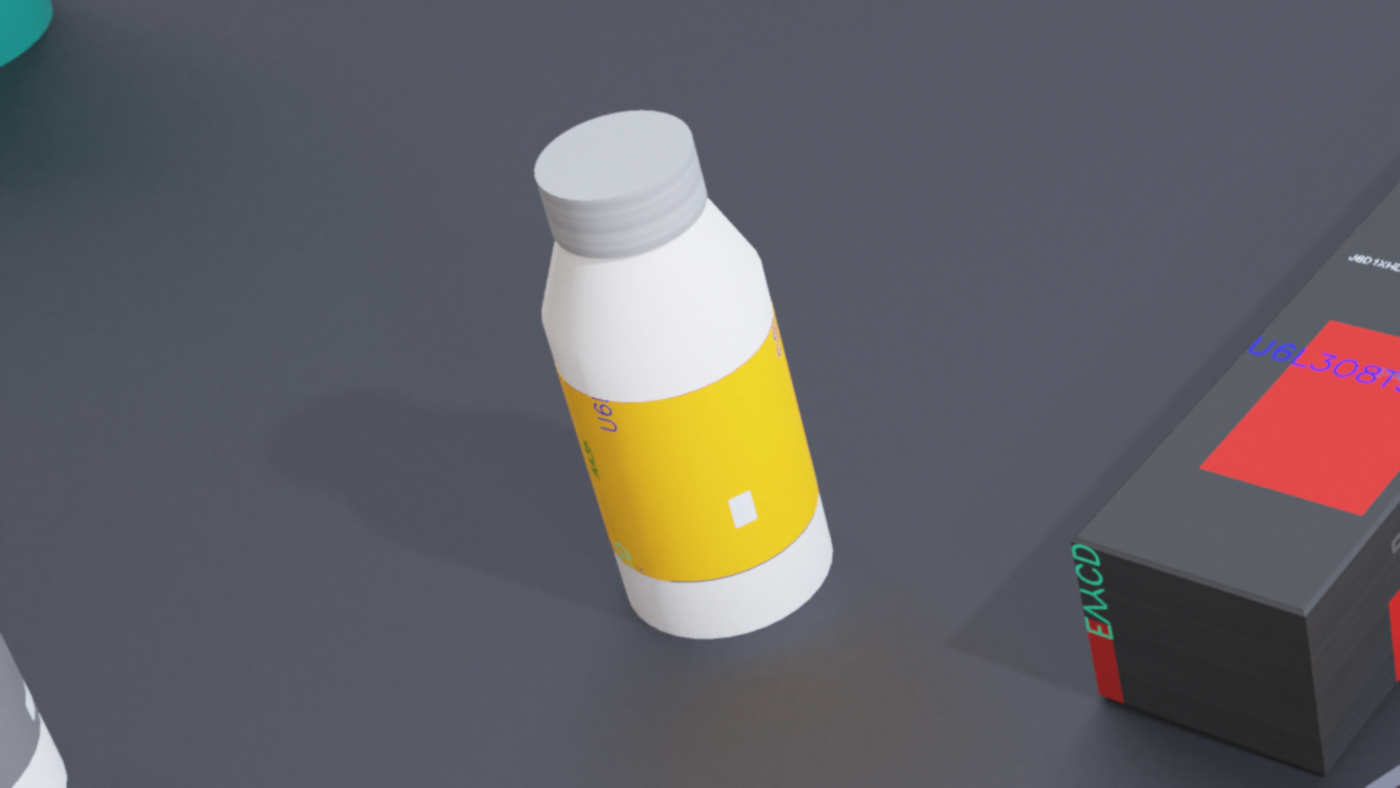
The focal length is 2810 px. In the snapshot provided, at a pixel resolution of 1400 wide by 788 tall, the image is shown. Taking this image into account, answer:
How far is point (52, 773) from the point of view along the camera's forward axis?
564 millimetres

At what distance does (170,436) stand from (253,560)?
0.060m

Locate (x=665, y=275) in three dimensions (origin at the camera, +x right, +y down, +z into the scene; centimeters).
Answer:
(-0.6, -2.2, 51.8)

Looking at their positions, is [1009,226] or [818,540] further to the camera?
[1009,226]

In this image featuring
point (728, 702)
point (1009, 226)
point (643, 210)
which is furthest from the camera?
point (1009, 226)

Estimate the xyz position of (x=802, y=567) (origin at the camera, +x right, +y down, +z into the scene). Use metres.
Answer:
(0.020, 0.035, 0.561)

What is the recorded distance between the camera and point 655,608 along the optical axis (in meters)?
0.564

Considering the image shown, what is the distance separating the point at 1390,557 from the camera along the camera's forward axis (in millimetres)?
494

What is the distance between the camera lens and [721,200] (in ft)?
2.274

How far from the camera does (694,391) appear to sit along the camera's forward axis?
527 millimetres

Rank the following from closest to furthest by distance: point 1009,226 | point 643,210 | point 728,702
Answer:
point 643,210 < point 728,702 < point 1009,226

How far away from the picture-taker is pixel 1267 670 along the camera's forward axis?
48.8 centimetres

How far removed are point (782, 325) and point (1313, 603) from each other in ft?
0.642

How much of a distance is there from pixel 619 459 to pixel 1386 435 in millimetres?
143

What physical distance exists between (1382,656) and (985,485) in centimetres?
10.5

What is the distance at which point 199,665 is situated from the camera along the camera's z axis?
59.2 centimetres

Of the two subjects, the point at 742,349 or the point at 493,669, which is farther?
the point at 493,669

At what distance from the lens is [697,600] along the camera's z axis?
0.557 metres

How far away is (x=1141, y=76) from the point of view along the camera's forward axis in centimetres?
69.6

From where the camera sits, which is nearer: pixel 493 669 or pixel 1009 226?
pixel 493 669

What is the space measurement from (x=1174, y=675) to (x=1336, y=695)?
0.098 ft

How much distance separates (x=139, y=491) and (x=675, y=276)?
185 millimetres

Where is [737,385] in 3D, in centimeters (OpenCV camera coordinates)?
(0.7, -0.2, 53.1)
